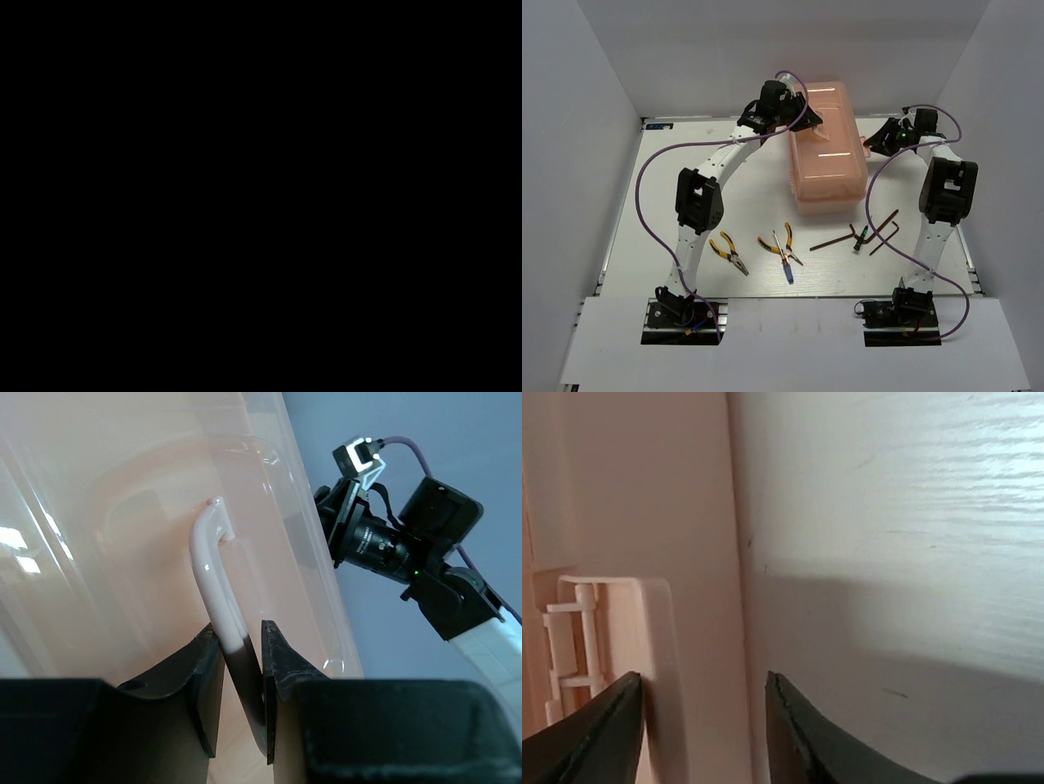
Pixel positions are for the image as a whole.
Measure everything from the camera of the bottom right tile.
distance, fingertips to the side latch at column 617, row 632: 3.2 cm
